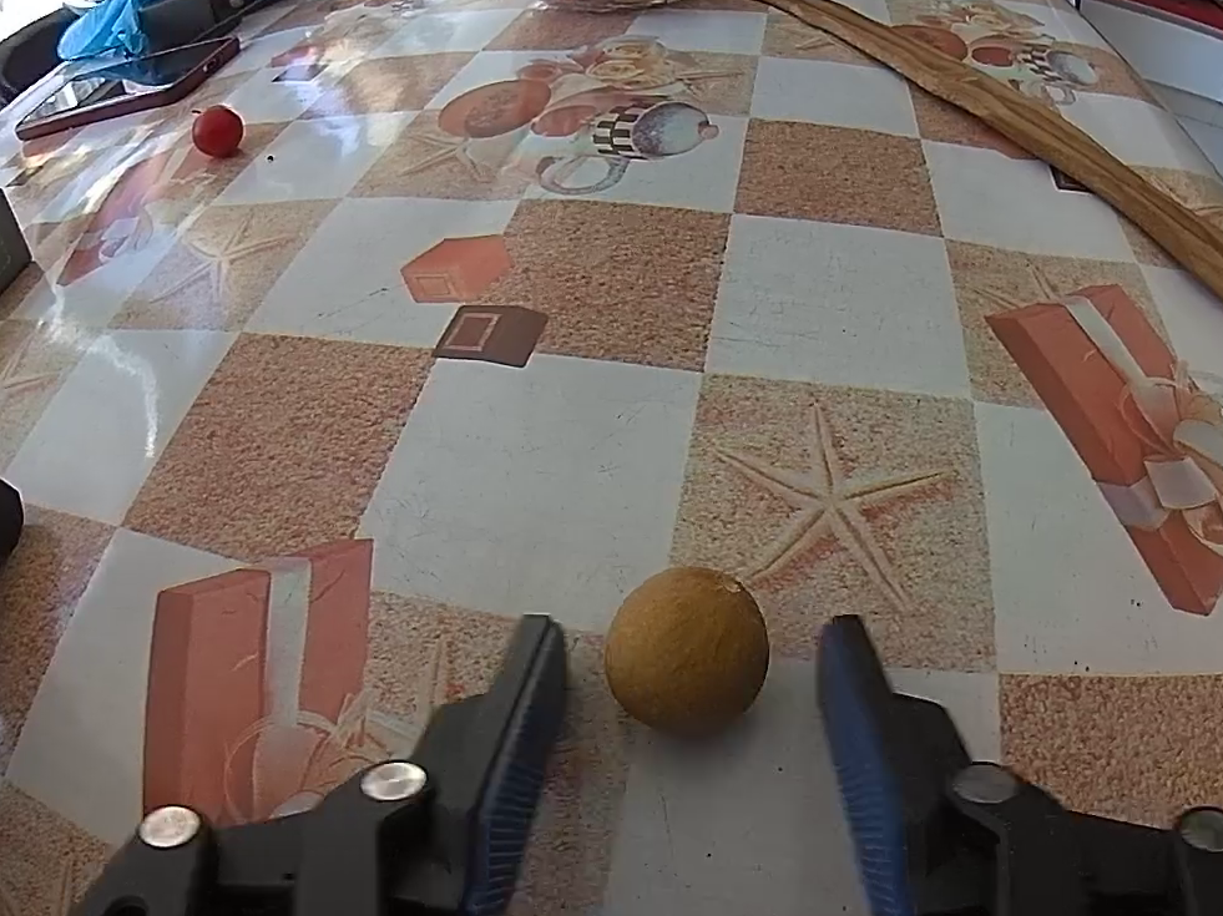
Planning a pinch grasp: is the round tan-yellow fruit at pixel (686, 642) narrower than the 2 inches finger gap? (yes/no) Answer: yes
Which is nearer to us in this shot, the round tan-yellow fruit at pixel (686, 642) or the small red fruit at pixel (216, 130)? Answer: the round tan-yellow fruit
